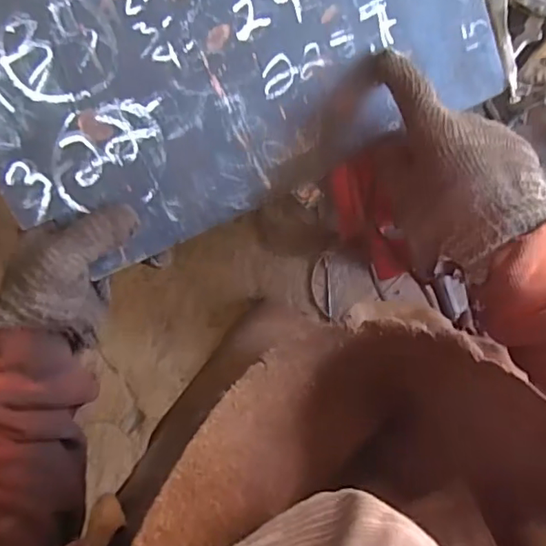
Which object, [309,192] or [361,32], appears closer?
[361,32]

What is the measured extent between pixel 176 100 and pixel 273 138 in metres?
0.079

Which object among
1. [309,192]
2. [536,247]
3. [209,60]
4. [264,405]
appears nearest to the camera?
[264,405]

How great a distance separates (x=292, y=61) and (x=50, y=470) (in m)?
0.349

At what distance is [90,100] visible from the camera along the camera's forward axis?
1.240 ft

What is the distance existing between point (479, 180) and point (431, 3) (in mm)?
159

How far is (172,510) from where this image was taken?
0.707 ft

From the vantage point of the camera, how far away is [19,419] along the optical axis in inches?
15.02

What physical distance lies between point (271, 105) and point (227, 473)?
271 millimetres

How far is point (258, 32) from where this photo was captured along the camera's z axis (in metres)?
0.385

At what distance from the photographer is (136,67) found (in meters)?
0.376

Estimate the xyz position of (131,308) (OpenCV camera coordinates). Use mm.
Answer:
(-377, 88, 1463)

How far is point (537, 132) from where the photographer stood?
51.7 cm

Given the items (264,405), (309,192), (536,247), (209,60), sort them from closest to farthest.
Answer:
(264,405)
(536,247)
(209,60)
(309,192)

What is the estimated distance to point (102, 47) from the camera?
36.6 centimetres

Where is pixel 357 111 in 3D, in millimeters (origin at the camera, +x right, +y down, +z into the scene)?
(66, -129, 423)

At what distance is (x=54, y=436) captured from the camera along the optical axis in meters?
0.419

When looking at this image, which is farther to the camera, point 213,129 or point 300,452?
point 213,129

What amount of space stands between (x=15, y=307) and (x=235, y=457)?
0.226m

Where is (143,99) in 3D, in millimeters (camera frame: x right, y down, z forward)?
(-94, -127, 385)

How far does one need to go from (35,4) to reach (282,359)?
286 mm

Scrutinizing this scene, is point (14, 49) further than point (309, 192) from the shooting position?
No

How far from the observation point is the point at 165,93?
0.387 meters
